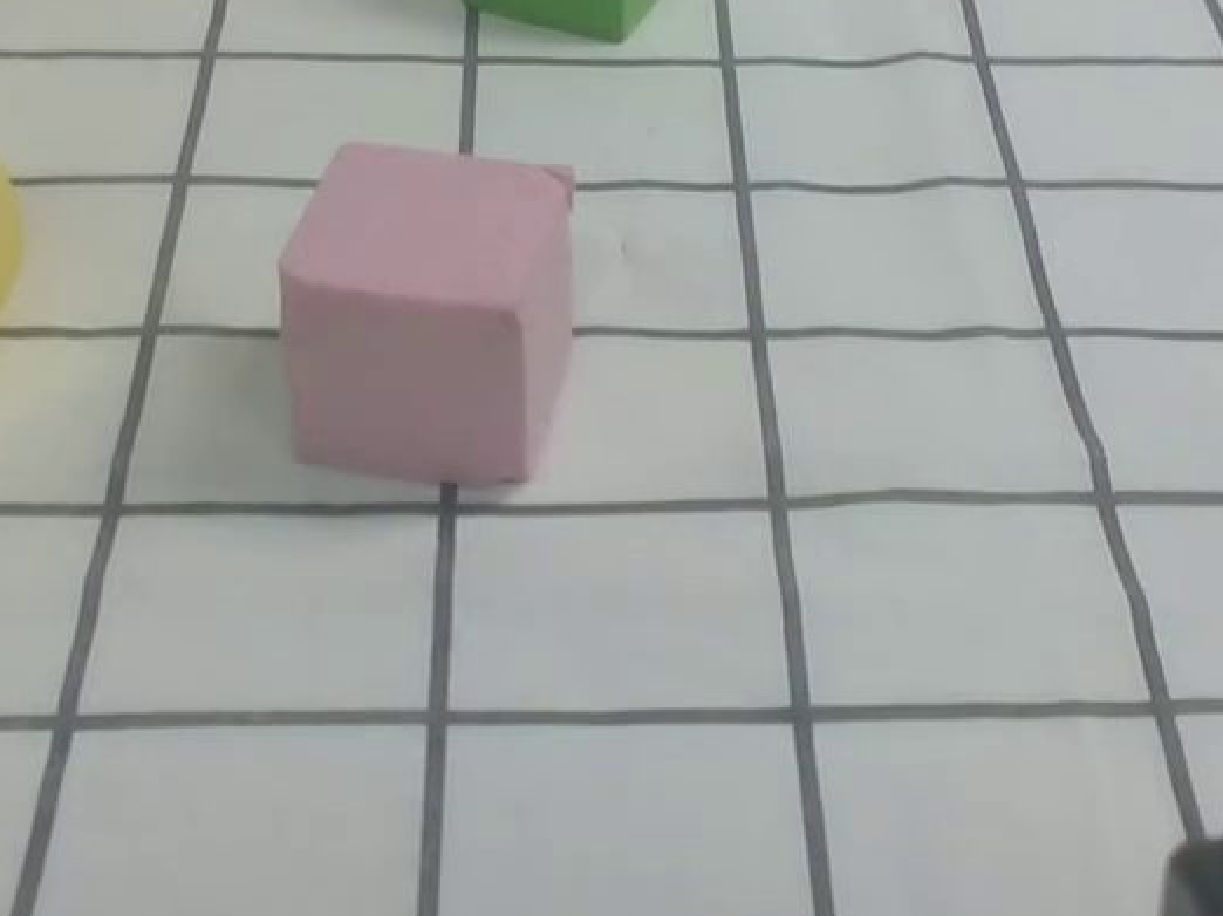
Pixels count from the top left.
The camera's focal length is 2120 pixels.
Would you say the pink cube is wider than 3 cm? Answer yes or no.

Yes

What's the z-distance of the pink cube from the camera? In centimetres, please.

29.2

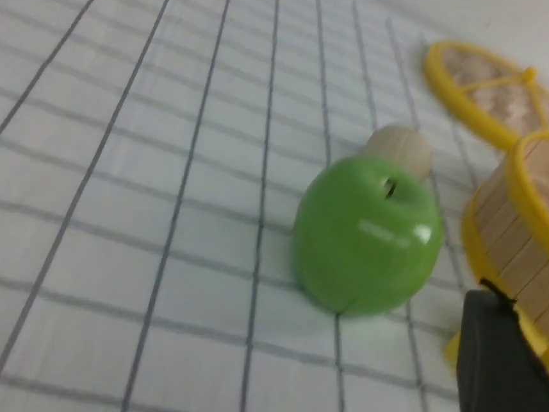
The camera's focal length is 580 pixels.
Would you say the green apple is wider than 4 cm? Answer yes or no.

Yes

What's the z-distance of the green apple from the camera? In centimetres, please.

28.0

